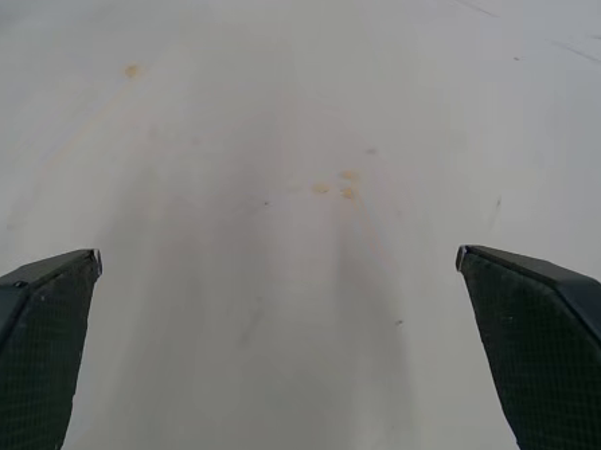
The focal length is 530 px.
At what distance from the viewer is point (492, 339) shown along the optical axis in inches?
3.66

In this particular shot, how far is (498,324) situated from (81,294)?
72mm

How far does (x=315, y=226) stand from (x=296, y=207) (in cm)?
1.2

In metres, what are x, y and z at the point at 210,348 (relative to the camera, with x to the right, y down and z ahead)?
(-0.029, 0.039, 0.166)

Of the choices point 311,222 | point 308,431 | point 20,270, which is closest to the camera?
point 20,270

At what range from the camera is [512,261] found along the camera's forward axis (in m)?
0.09

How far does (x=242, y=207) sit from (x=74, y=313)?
0.429ft

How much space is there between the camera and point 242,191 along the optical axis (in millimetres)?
220

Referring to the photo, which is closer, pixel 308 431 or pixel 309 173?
pixel 308 431

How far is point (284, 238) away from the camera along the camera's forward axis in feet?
0.67

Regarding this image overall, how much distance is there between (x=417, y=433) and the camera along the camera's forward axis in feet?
0.51

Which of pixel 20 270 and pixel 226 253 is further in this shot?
pixel 226 253

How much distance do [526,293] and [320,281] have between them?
113 millimetres

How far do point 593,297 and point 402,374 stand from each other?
3.99 inches

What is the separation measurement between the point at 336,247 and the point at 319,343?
4.3 cm

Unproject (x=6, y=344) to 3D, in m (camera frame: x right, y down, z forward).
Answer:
(-0.036, 0.015, 0.061)

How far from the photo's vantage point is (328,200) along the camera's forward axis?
8.70 inches

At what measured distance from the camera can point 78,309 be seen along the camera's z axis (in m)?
0.09

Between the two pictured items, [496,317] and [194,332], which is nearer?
[496,317]

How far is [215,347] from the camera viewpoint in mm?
166

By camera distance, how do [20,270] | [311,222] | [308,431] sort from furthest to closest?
[311,222] → [308,431] → [20,270]

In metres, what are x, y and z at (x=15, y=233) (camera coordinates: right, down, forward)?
(-0.107, 0.003, 0.190)

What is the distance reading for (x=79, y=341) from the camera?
0.09 m
